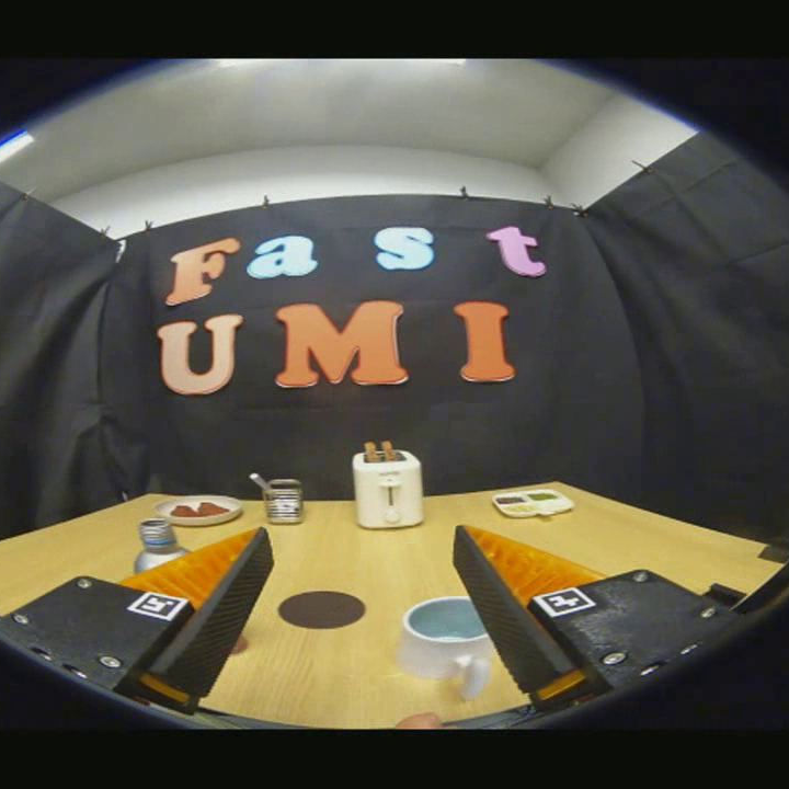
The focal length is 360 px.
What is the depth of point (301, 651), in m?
0.269
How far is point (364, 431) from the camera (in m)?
0.915
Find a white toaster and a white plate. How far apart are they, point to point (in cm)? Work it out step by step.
White toaster: at (389, 494), depth ≈ 64.7 cm
White plate: at (224, 500), depth ≈ 84.6 cm
Difference across the image ≈ 40.1 cm
Depth difference = 84.6 − 64.7 = 19.9 cm
Total distance = √(difference across the image² + depth difference²) = √(40.1² + 19.9²) = 44.8 cm
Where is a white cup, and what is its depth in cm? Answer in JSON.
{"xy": [447, 648], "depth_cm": 20.2}
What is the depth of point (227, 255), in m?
0.994
